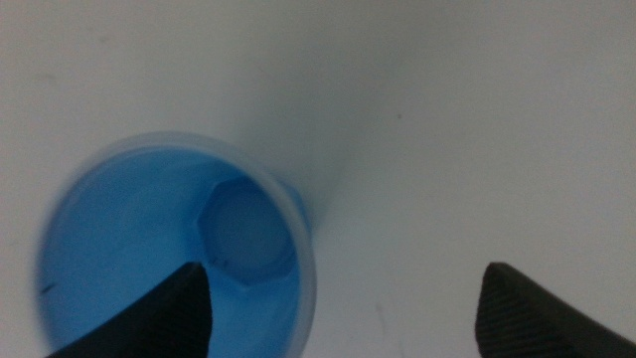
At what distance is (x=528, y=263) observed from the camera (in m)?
0.175

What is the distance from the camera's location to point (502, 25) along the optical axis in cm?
17.1

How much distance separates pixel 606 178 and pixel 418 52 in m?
0.085

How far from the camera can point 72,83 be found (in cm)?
19.2

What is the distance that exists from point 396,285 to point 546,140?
0.080 m

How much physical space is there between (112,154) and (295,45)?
9.0cm

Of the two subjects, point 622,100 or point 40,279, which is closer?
point 622,100

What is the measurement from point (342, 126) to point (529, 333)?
108 mm

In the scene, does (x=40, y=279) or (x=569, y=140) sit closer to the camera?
(x=569, y=140)

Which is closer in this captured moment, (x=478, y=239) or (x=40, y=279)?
(x=478, y=239)

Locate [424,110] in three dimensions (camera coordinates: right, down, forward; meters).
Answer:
(0.042, -0.026, 0.176)

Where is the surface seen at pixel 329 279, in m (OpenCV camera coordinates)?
(0.005, 0.042, 0.184)

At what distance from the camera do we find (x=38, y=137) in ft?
0.640

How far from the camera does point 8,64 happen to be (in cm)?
19.5

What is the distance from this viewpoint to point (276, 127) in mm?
183

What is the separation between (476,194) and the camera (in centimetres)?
17.5

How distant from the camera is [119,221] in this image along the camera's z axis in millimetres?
158

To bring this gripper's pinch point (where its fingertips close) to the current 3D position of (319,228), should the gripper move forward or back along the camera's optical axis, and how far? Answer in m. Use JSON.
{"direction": "forward", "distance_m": 0.065}

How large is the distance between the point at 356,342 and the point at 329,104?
0.319 ft

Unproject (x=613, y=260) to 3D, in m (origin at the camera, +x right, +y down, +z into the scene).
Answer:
(0.112, 0.031, 0.171)

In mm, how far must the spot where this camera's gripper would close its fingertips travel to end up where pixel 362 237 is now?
64

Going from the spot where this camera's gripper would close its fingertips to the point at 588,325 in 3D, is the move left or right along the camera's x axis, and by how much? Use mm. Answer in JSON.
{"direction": "right", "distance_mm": 44}

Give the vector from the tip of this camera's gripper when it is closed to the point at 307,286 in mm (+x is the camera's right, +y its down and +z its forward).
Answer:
(-11, 13, 66)

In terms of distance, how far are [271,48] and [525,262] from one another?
130mm

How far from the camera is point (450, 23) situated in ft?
0.568
